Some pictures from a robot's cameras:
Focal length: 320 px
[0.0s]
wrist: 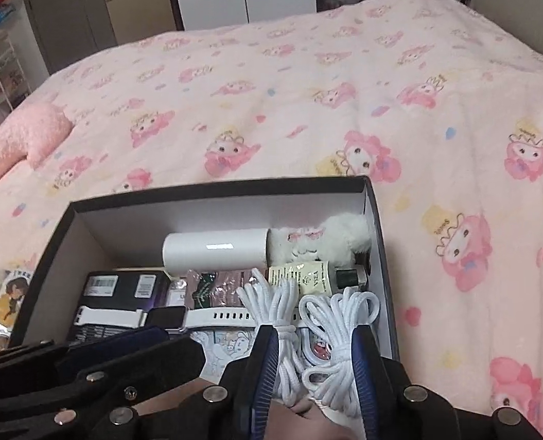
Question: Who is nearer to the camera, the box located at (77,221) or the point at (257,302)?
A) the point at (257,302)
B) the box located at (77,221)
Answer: A)

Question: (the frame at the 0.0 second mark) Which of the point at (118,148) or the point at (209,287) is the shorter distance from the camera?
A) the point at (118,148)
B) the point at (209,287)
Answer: B)

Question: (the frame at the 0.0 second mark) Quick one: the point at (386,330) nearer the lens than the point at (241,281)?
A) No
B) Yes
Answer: B)

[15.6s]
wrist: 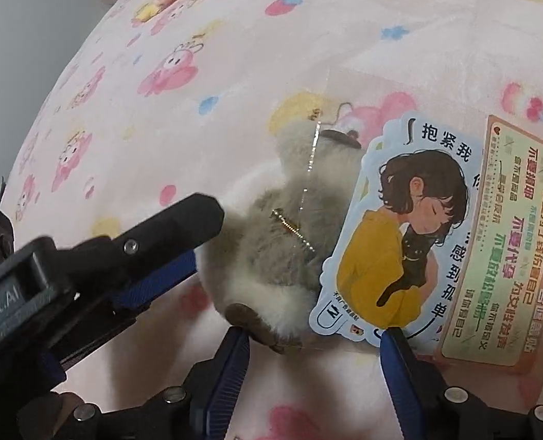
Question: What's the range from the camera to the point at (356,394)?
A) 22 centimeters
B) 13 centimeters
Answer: B)

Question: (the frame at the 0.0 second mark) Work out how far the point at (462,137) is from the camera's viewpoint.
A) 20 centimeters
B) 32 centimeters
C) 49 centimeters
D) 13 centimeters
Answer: B)

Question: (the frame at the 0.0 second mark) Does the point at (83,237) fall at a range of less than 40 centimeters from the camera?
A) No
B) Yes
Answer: B)

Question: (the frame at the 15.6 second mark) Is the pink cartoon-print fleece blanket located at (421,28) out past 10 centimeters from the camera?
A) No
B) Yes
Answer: B)

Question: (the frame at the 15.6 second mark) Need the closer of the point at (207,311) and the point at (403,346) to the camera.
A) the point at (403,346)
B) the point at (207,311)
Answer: A)

